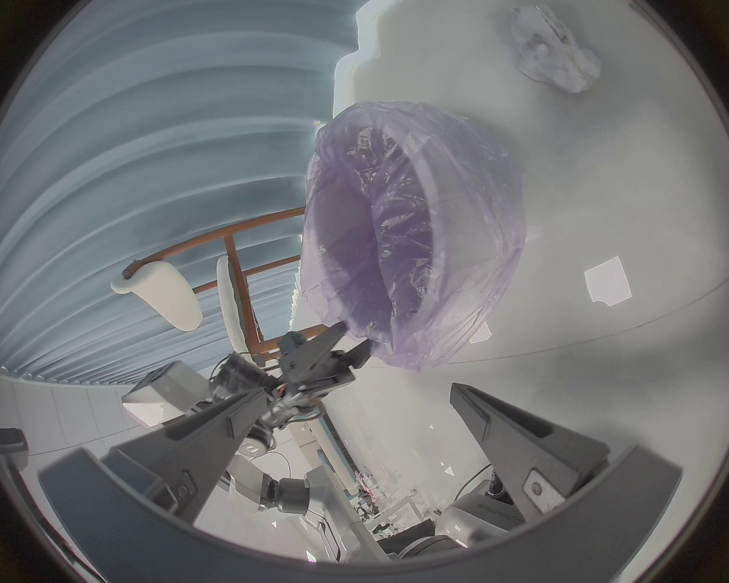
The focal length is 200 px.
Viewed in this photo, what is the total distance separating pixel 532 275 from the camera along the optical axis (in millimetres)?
254

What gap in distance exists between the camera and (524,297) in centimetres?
27.2

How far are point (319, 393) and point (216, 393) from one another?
0.458 feet

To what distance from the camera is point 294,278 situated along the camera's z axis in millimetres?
1448

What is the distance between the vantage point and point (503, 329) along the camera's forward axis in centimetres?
31.7

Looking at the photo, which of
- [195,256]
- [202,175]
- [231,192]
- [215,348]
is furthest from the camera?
[215,348]

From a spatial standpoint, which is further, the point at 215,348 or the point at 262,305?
the point at 215,348

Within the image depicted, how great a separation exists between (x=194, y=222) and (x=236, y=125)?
372mm

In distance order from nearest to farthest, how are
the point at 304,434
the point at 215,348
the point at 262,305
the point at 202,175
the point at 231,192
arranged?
the point at 202,175, the point at 231,192, the point at 262,305, the point at 215,348, the point at 304,434

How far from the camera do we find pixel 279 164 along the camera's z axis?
0.55m

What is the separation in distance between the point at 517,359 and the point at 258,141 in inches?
33.59

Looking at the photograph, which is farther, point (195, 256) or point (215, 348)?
point (215, 348)

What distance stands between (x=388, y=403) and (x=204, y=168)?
1149mm

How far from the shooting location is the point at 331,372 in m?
0.24

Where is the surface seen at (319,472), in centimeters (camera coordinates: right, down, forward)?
(-10.3, 42.0, 35.8)

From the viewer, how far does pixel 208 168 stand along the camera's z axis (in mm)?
432

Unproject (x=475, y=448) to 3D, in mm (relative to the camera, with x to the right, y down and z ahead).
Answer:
(329, 458, 448)

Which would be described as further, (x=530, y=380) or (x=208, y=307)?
(x=208, y=307)

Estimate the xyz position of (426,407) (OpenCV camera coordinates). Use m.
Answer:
(0.212, 0.391, 0.605)

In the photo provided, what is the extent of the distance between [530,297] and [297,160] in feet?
2.37

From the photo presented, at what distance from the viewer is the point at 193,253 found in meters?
0.69

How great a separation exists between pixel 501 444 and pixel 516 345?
0.34 m

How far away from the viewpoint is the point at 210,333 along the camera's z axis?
1676mm
